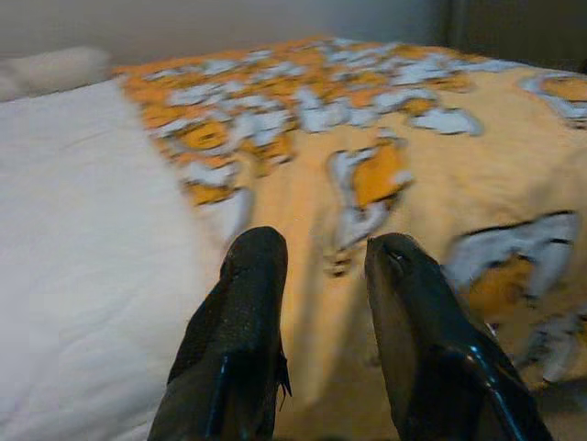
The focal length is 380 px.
1. What's the range from the camera to point (263, 136)? [mm] Use a full sentence.
Relative to the camera, point (263, 136) sits at a depth of 628 mm.
2. Tell me which of point (225, 113) and point (132, 321) sits nearer to the lens. Use a full sentence.
Comparing how far point (225, 113) and point (132, 321) are from the camera, the nearer is point (132, 321).
3. please estimate depth for point (35, 197)
[mm] Use a full sentence.
Relative to the camera, point (35, 197) sits at a depth of 570 mm.
4. Quick one: depth of point (548, 200)? [mm] Use a full sentence.
Point (548, 200) sits 495 mm from the camera.
5. From this vantage point, how far off is point (531, 219)? [mm] Use a full sentence.
Point (531, 219) appears at a camera distance of 483 mm.
6. Depth to point (459, 218), please. [mm] Use a full sentence.
The distance between the camera and point (459, 218) comes out to 449 mm.
